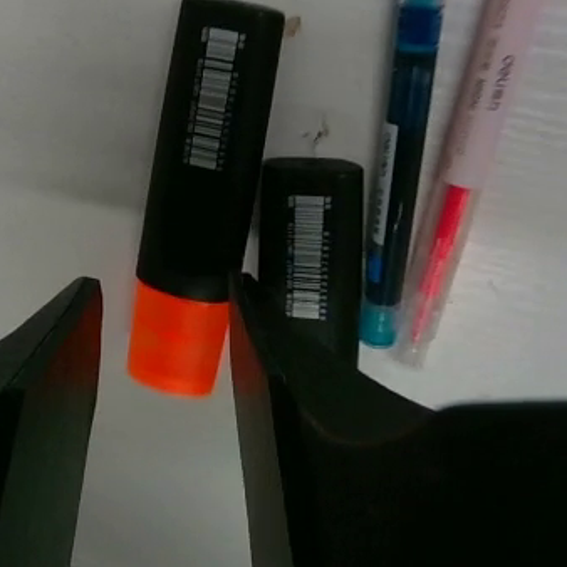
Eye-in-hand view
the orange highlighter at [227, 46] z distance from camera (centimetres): 14.8
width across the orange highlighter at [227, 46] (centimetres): 2.6
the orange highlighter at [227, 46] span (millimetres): 103
